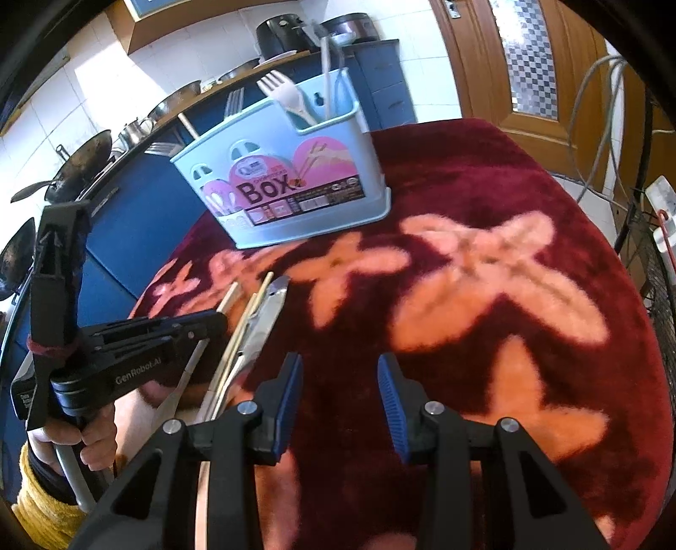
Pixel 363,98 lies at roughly 925 millimetres from the camera.
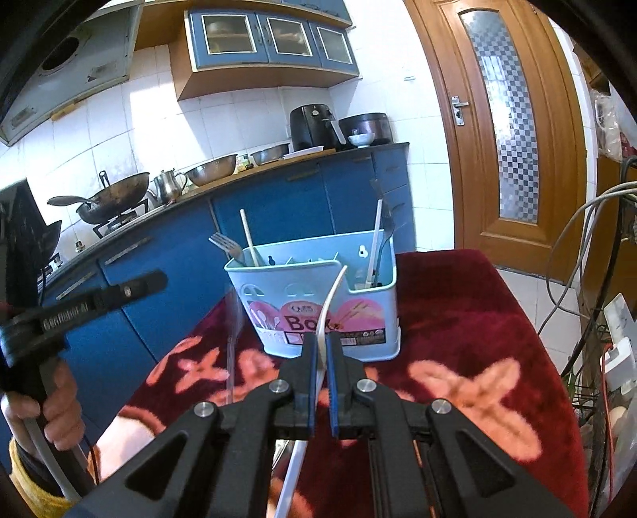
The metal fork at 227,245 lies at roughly 300 millimetres from the camera.
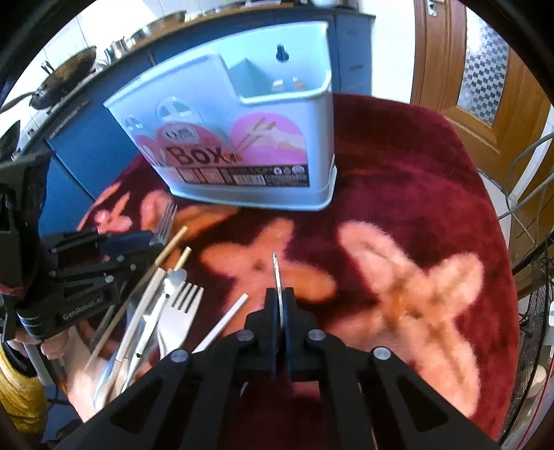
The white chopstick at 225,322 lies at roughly 130 millimetres from the camera.
